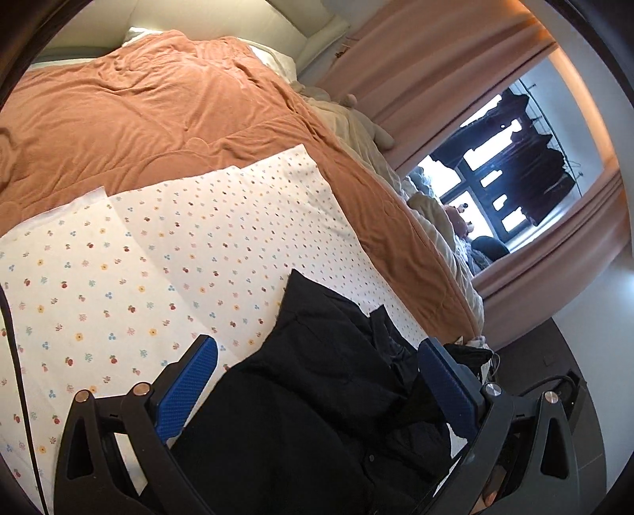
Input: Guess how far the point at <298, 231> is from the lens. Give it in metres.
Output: 0.486 m
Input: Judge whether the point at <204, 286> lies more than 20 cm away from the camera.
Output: yes
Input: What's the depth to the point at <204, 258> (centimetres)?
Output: 27.8 cm
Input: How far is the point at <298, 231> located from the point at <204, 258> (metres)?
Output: 0.241 m
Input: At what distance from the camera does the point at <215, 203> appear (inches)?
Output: 13.5 in
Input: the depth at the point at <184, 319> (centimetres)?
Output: 21.5 cm
